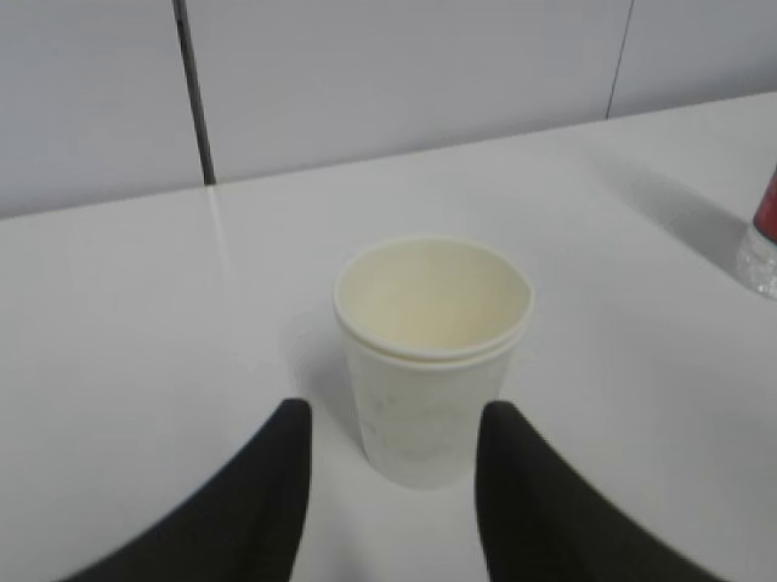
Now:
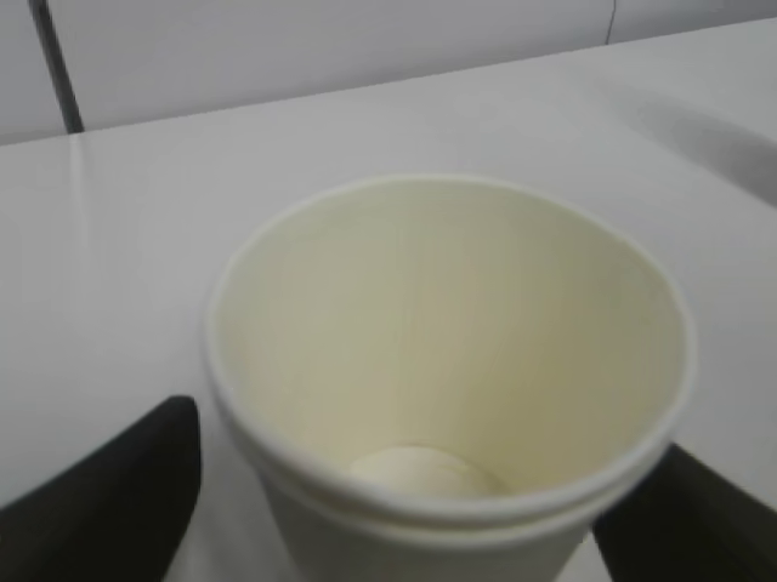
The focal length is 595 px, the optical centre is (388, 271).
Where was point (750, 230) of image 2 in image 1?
[672, 271]
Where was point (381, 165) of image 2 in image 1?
[418, 214]
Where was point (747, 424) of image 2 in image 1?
[625, 386]
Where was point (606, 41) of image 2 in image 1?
[606, 114]
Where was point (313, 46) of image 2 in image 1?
[375, 124]
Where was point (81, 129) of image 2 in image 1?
[214, 181]
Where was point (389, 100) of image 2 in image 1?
[428, 163]
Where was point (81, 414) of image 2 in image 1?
[236, 356]
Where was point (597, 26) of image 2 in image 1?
[600, 104]
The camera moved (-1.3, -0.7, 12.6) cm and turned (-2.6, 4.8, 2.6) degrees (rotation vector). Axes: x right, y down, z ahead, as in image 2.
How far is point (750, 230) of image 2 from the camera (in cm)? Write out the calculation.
Match in image 1: (672, 271)
Lens distortion: small
Without the rotation = (672, 271) rotated by (2.6, -4.8, -2.6) degrees = (613, 233)
Disparity in x = 613 - 750 = -137 px
Pixels from centre = 613 - 388 = 225 px
Depth = (focal length * move right - pixels from centre * move ahead) / disparity = (595 * (-1.3) - 225 * 12.6) / (-137) = (-773.5 - 2835) / (-137) = -3608.5 / (-137) = 26.3 cm
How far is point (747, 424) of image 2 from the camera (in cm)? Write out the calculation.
Match in image 1: (625, 386)
Lens distortion: small
Without the rotation = (625, 386) rotated by (2.6, -4.8, -2.6) degrees = (572, 346)
Disparity in x = 572 - 747 = -175 px
Pixels from centre = 572 - 388 = 184 px
Depth = (focal length * move right - pixels from centre * move ahead) / disparity = (595 * (-1.3) - 184 * 12.6) / (-175) = (-773.5 - 2318.4) / (-175) = -3091.9 / (-175) = 17.7 cm
